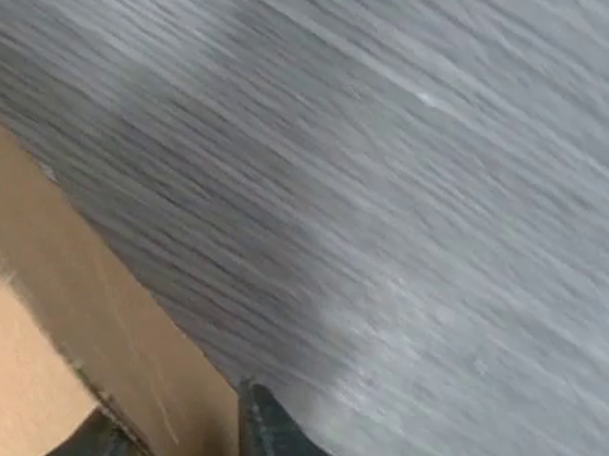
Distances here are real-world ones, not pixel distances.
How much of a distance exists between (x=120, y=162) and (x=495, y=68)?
7.7cm

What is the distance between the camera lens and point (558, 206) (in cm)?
15.8

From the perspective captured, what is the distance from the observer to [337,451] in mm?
169

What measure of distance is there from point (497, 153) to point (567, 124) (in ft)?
0.047

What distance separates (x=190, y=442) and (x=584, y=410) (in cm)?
9.2

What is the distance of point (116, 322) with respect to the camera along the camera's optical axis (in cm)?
13.7

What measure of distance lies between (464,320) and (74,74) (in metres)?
0.098

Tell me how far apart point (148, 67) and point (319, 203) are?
0.045 m

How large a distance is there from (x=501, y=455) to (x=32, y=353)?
112mm

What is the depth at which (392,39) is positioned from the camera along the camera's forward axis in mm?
148

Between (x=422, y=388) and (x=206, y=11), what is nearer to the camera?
(x=206, y=11)

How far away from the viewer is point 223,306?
0.158 meters

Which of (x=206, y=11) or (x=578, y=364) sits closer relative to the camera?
(x=206, y=11)

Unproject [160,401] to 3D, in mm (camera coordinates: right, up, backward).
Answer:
(-27, -32, -131)

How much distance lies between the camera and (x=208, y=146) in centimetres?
15.0

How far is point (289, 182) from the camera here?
0.153 metres

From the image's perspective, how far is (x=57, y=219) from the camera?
0.143m

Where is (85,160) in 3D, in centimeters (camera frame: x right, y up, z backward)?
(-4.6, 1.4, -14.9)

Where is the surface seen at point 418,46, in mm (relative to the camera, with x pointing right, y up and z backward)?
(21, 35, -149)

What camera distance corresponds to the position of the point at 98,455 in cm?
9.6
